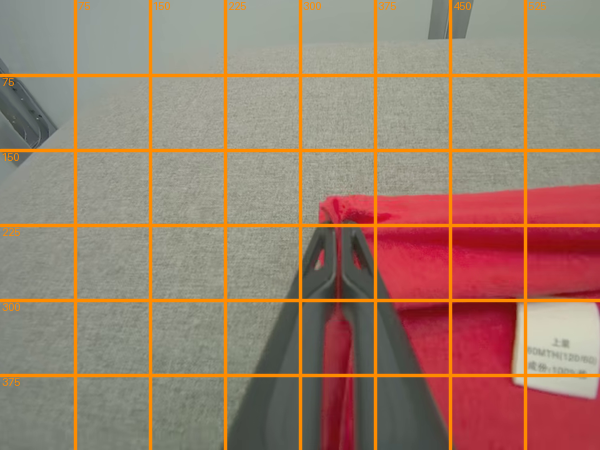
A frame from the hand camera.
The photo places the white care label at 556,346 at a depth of 9.4 centimeters.
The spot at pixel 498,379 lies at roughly 9.8 centimeters from the camera.
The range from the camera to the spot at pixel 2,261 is 17.6 centimeters.
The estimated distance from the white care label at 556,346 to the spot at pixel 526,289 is 2.1 centimeters.
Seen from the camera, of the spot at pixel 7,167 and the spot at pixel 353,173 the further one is the spot at pixel 7,167.
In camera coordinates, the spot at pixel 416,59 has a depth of 25.5 centimeters.
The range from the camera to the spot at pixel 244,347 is 12.1 centimeters.
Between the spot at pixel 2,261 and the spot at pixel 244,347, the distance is 15.4 centimeters.
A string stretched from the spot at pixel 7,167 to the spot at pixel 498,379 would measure 80.7 centimeters.
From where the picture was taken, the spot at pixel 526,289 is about 10.5 centimeters away.
